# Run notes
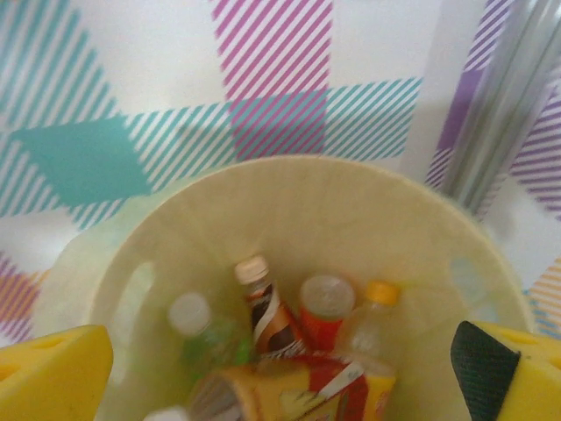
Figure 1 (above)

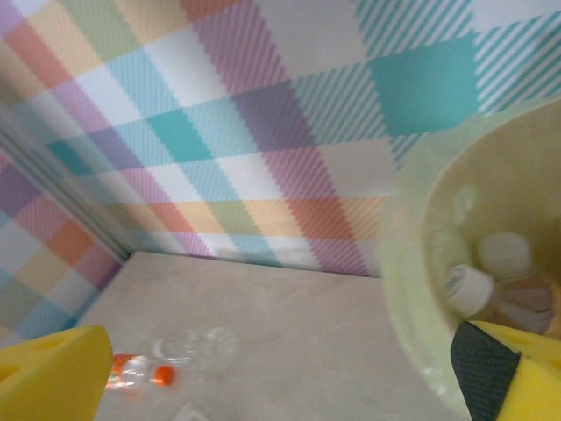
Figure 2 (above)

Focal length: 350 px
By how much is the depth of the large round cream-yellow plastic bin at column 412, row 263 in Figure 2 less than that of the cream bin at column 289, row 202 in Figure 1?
0.115m
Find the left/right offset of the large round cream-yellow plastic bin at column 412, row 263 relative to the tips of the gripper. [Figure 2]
right by 0.077m
